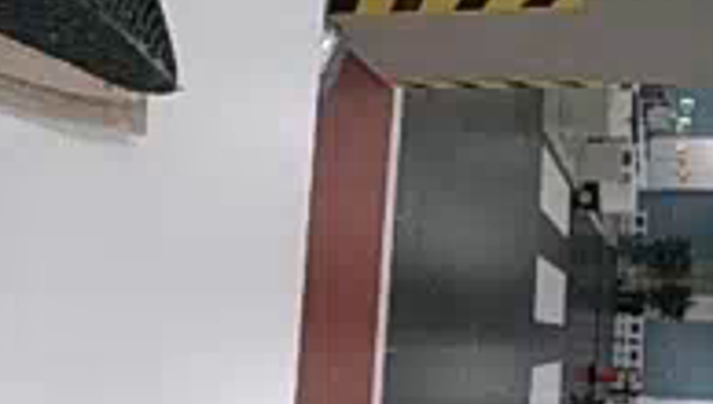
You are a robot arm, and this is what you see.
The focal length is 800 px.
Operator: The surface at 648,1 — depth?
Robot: 204.0 centimetres
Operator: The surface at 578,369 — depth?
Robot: 937.6 centimetres
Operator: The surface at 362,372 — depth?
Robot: 297.7 centimetres
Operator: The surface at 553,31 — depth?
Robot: 229.8 centimetres
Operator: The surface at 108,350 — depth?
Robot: 38.5 centimetres
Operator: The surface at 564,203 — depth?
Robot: 794.2 centimetres
